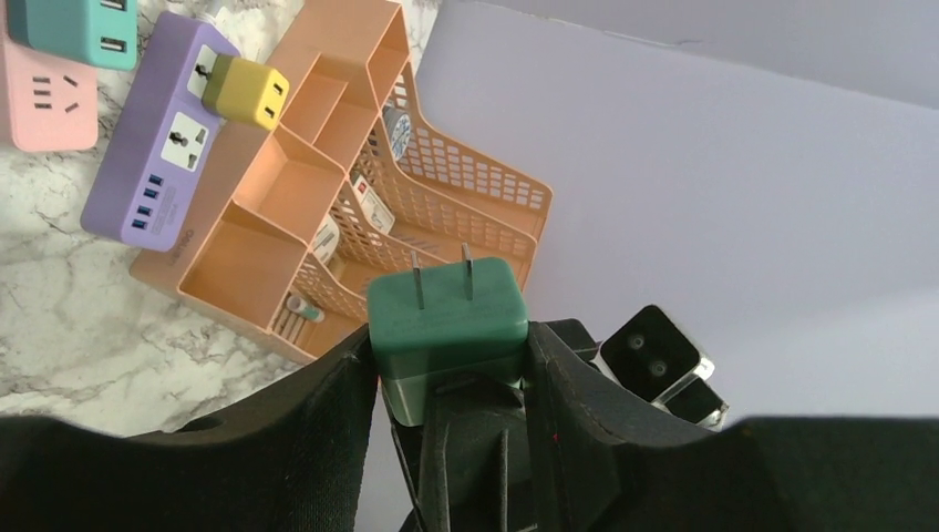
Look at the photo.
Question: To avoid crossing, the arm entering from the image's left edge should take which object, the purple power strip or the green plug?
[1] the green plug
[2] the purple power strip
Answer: [2]

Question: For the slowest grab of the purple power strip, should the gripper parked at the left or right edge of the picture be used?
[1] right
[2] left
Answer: [1]

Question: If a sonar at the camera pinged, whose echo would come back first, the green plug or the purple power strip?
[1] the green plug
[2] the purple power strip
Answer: [1]

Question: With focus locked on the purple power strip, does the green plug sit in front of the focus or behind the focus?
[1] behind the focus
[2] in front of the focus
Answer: [2]

